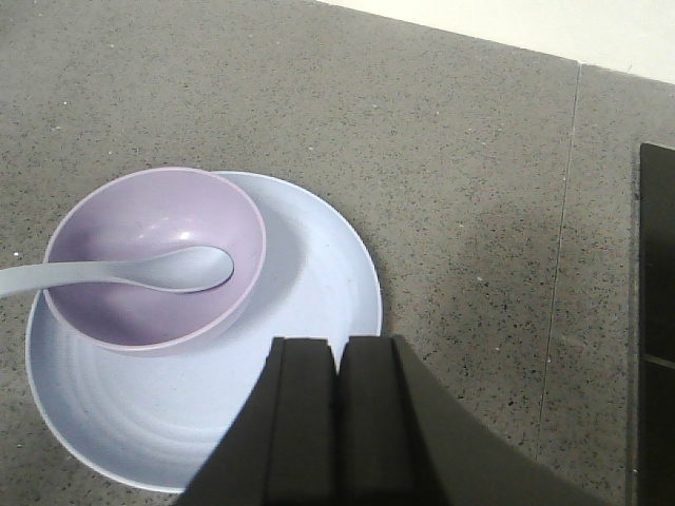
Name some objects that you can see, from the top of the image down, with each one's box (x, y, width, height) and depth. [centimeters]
purple bowl: [45, 168, 221, 184]; 37.2 cm
white spoon: [0, 247, 234, 51]; 36.8 cm

